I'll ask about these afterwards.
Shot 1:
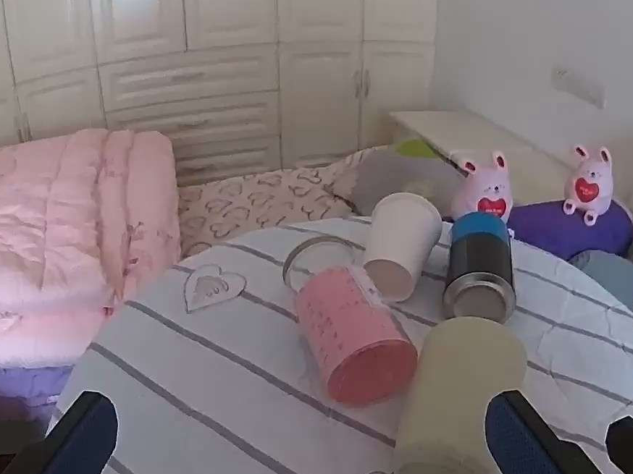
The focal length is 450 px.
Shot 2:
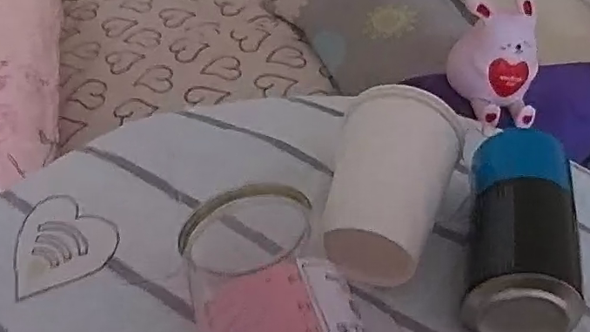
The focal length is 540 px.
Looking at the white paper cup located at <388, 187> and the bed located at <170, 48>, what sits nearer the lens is the white paper cup.
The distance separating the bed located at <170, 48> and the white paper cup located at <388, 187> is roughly 0.986 m.
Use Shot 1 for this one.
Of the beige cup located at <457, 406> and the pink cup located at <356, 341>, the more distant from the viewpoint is the pink cup.
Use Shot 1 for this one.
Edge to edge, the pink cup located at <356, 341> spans 0.059 m.
